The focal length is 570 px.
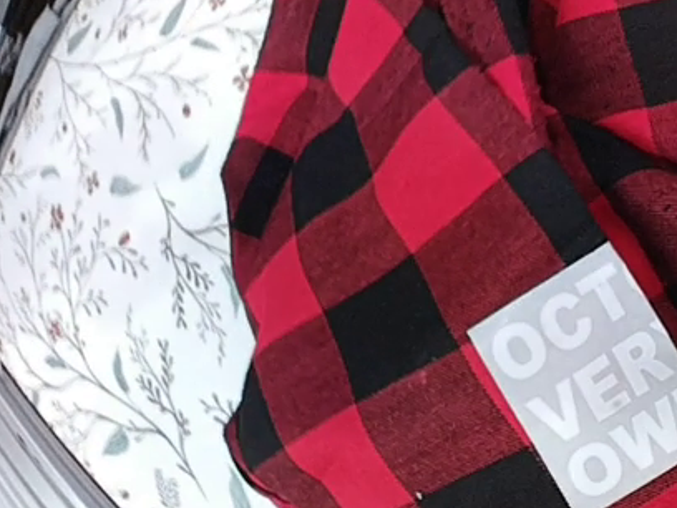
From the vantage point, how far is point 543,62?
0.20 meters

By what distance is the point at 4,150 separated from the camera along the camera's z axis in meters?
0.41

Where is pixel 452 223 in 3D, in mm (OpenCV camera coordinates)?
(35, -9, 170)

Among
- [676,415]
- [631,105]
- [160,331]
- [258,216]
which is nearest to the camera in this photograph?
[676,415]

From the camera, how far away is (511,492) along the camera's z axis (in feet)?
0.50

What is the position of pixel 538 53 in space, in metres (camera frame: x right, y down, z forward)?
(0.075, -0.077, 0.198)

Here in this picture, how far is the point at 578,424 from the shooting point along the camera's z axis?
0.481 ft

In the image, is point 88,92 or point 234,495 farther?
point 88,92

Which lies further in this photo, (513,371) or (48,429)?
(48,429)

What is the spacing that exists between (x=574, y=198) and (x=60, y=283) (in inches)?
13.05

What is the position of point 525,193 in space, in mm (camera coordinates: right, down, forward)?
(53, -17, 155)

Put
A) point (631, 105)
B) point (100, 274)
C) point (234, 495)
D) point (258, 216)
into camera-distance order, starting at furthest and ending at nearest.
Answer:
point (100, 274)
point (234, 495)
point (258, 216)
point (631, 105)

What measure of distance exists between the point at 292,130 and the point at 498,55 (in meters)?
0.10

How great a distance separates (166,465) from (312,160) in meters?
0.19

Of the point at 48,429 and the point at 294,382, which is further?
the point at 48,429

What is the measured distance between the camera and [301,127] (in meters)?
0.23

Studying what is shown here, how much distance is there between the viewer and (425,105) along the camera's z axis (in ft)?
0.57

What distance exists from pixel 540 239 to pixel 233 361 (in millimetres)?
176

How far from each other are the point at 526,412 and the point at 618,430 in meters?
0.03

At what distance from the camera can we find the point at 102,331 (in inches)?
12.98

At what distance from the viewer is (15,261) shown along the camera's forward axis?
1.279 feet

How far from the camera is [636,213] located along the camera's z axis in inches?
6.37

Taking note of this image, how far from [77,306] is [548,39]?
1.029ft
